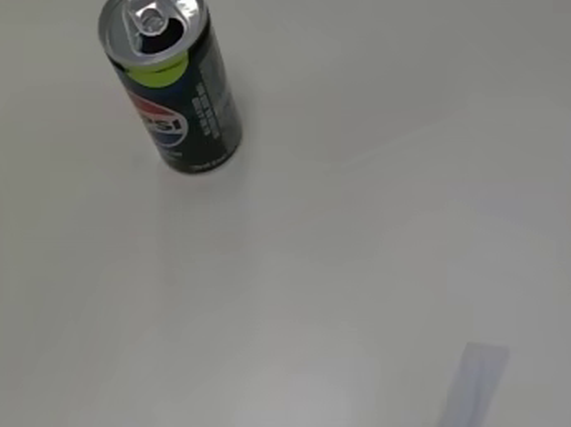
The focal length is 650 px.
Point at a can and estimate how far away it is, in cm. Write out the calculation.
Position in the image: (166, 48)
Edges: (129, 96), (218, 52)
Span in the image = √((218 − 129)² + (96 − 52)²) = 99 px
Actual span ≈ 4.8 cm
Depth = focal length × actual span ÷ span in the image = 650 × 4.8 ÷ 99 = 31.5 cm
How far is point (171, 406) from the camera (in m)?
0.35
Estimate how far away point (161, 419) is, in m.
0.35
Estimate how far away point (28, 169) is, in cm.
41.5
